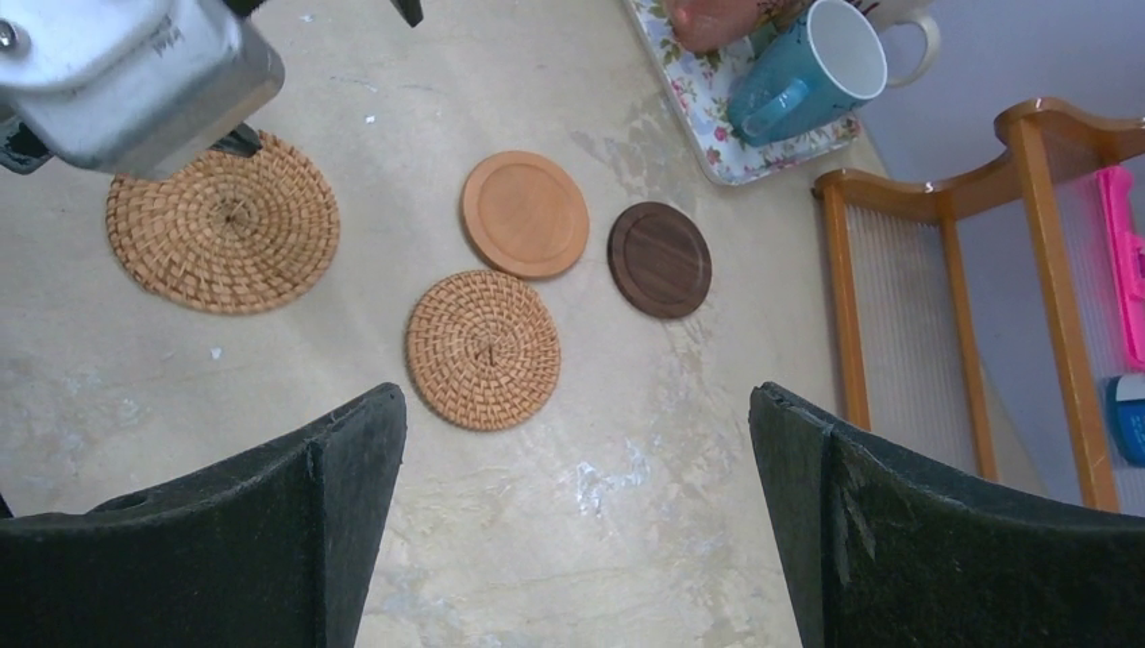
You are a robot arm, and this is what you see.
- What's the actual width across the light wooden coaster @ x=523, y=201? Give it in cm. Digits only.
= 8.8
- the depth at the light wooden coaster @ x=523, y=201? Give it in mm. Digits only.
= 391
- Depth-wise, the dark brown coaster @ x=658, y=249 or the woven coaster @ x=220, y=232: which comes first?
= woven coaster
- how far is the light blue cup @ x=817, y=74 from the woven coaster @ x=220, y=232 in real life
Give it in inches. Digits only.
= 15.4
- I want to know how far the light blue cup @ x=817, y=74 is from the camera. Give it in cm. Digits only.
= 40.7
